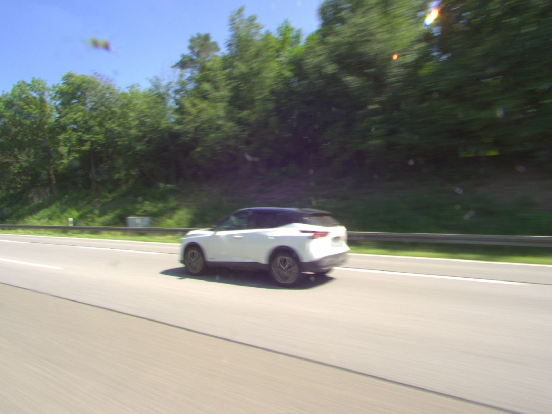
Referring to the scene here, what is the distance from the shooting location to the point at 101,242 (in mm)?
18419

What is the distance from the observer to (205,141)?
29122 millimetres

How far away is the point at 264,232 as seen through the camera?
732 cm

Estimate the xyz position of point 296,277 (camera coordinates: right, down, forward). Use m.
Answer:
(0.49, 1.60, 8.02)

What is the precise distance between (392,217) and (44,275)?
14119mm

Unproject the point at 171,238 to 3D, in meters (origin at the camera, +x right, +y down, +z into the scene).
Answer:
(-6.12, 1.76, 19.94)

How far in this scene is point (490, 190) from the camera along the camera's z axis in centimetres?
1657

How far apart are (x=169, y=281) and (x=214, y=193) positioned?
2065 centimetres

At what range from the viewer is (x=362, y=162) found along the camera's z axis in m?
22.8

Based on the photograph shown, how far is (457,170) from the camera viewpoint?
60.0 ft

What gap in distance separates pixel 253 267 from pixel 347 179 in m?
16.0

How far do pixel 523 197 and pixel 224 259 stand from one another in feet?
45.5

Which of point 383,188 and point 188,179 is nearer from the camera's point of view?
point 383,188

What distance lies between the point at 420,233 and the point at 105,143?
38190 mm

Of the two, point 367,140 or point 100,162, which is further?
point 100,162

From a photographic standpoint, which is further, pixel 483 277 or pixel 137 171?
pixel 137 171

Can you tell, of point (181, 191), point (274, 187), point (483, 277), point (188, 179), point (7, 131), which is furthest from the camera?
point (7, 131)

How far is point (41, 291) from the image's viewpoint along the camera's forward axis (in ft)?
22.3

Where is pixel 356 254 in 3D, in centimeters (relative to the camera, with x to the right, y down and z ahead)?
(150, 85, 627)

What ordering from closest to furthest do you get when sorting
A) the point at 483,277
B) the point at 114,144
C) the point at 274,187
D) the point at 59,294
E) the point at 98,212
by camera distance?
the point at 59,294 → the point at 483,277 → the point at 274,187 → the point at 98,212 → the point at 114,144

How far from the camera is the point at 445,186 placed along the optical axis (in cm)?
1806

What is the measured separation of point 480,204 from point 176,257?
45.9 ft

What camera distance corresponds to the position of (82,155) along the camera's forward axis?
153ft
